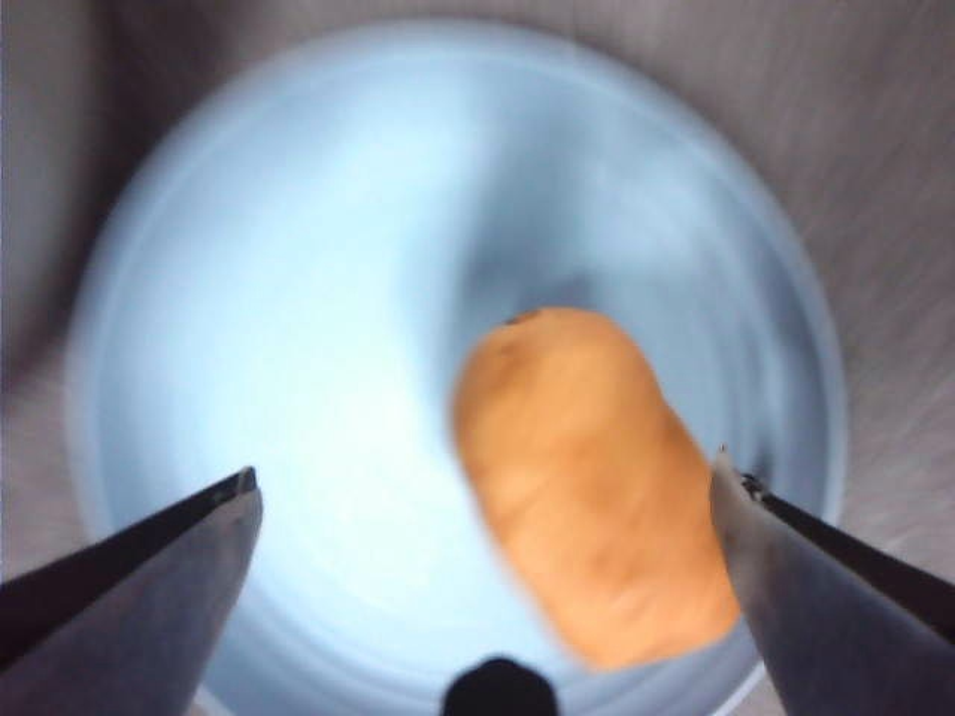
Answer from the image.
Is my end effector aligned on the brown potato at (588, 473) inside 1 centimetre? (Y/N) N
Determine if the plate at (406, 185) is positioned left of the end effector. (Y/N) Y
How far away does the brown potato at (588, 473) sit from the point where this was shot? Tell me briefly. Approximately 15.0 centimetres.
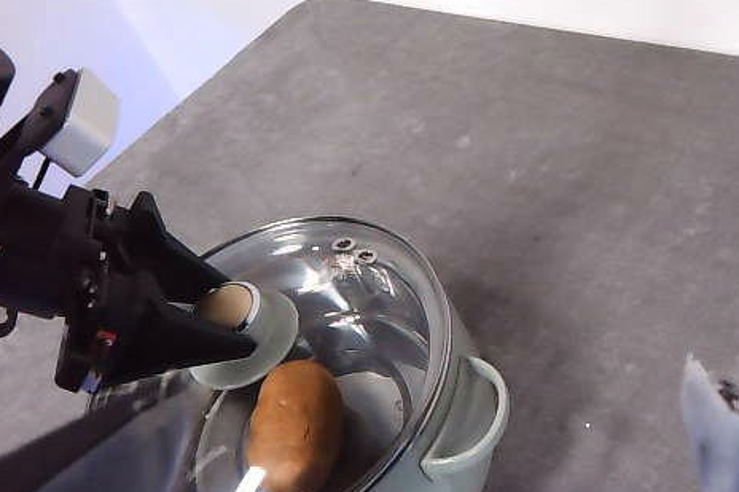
Determine if the brown potato at (295, 435) is positioned left of the end effector. (Y/N) Y
How far away does the lid at (367, 295) sit from the point where this was shot? Tell me briefly. Approximately 51.5 centimetres.
